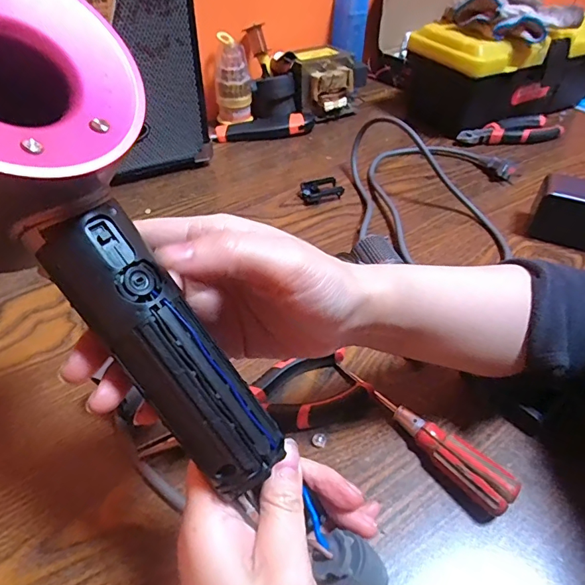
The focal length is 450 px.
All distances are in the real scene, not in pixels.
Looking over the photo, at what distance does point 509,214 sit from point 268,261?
0.43 meters

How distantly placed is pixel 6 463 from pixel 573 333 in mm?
359

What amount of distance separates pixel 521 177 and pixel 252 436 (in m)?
0.52

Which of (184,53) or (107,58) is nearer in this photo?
(107,58)

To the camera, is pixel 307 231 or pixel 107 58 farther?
pixel 307 231

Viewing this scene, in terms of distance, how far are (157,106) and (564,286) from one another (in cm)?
43.3

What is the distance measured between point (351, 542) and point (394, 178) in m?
0.45

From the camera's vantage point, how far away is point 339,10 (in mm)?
688

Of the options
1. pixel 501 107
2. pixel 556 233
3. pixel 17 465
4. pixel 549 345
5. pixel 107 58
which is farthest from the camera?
pixel 501 107

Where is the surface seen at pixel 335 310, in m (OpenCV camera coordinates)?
(0.019, 0.008, 0.193)

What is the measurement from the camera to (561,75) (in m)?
0.63

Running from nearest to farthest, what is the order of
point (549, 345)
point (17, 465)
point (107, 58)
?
point (107, 58), point (549, 345), point (17, 465)

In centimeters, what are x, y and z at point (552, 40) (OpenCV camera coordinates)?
(33.9, -32.8, 58.1)

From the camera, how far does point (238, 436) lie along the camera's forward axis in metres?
0.17

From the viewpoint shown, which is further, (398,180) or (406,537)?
(398,180)

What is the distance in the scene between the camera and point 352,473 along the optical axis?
289 millimetres

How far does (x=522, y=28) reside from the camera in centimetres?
54.6

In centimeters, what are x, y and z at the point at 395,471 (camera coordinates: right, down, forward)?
(6.7, 11.7, 29.1)

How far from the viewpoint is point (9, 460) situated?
28.3cm

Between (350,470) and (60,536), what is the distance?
176 mm

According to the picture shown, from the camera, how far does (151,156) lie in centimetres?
52.2

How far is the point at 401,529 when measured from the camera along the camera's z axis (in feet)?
0.88

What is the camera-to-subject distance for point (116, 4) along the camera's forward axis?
1.351 ft
